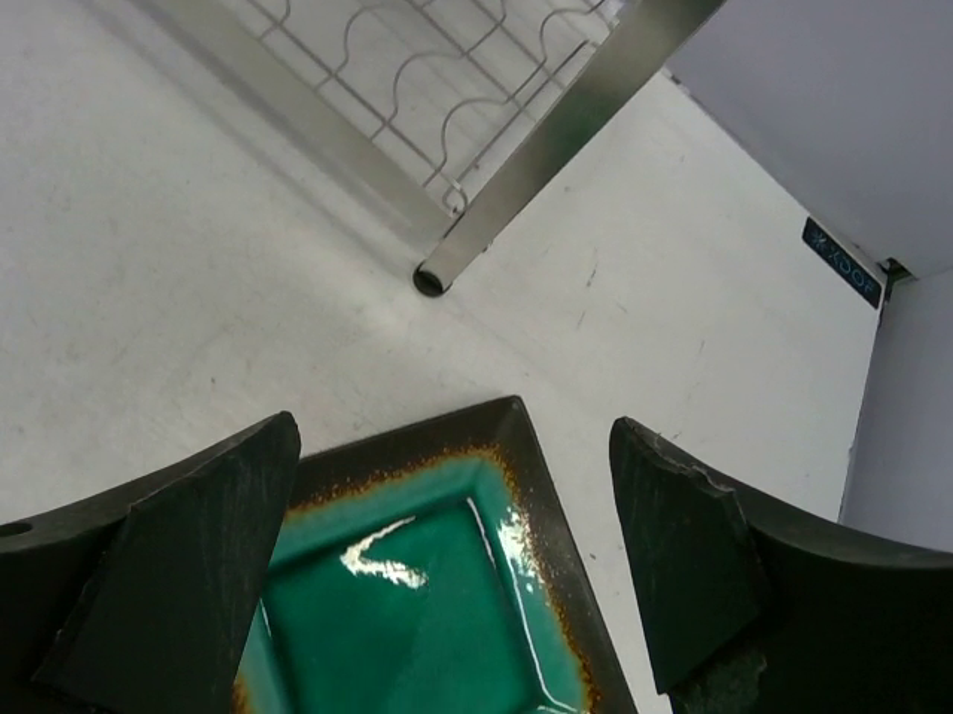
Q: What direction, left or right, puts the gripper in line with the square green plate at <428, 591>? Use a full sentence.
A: The lateral correction needed for the square green plate at <428, 591> is to the left.
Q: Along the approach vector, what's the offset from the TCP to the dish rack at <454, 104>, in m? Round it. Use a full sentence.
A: The approach-axis offset between the TCP and the dish rack at <454, 104> is 0.31 metres.
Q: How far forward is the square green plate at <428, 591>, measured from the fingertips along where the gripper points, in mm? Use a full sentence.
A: The square green plate at <428, 591> lies ahead of the gripper tips, along the gripper axis, by 18 millimetres.
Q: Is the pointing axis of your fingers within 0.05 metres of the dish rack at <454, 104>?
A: No
